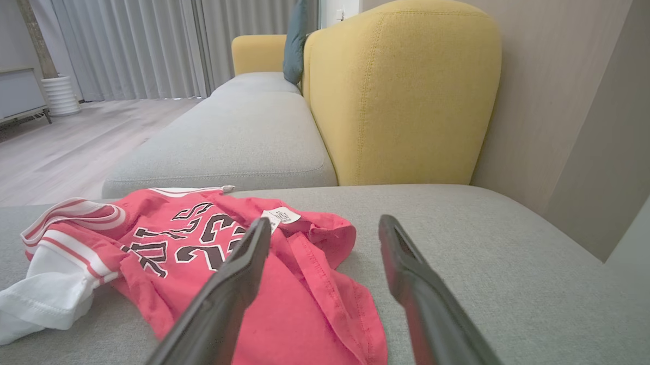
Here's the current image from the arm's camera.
Q: Which is further into the scene, the point at [588, 289] or the point at [110, 354]?
(1) the point at [110, 354]
(2) the point at [588, 289]
A: (2)
Q: Distance of the point at [189, 116] relative to the jersey near [178, 241]?
(1) 172.5 cm
(2) 83.3 cm
A: (2)
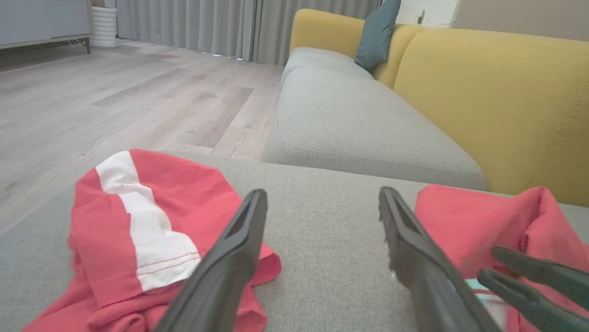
Q: Which is further into the scene, the point at [100, 45] or the grey sofa seat near [350, 118]?
(1) the point at [100, 45]
(2) the grey sofa seat near [350, 118]
A: (1)
Q: Distance of the grey sofa seat near [350, 118] relative to the yellow backrest near [533, 107]?
(1) 44.0 cm
(2) 21.1 cm
A: (1)
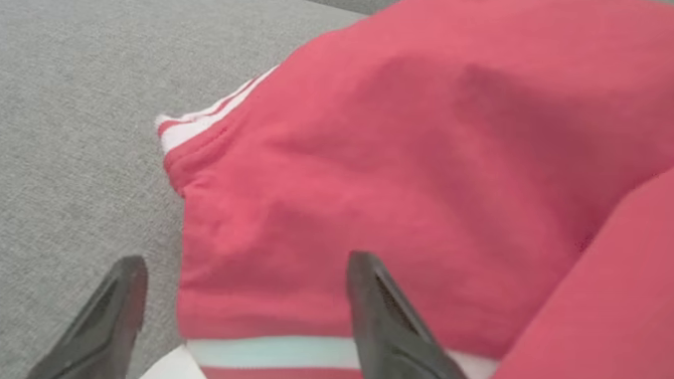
Q: Which is further into the scene, the point at [70, 28] or the point at [218, 358]?
(1) the point at [70, 28]
(2) the point at [218, 358]
A: (1)
Q: Distance of the point at [218, 358] relative to the point at [70, 28]?
(1) 21.6 cm
(2) 44.3 cm
A: (1)
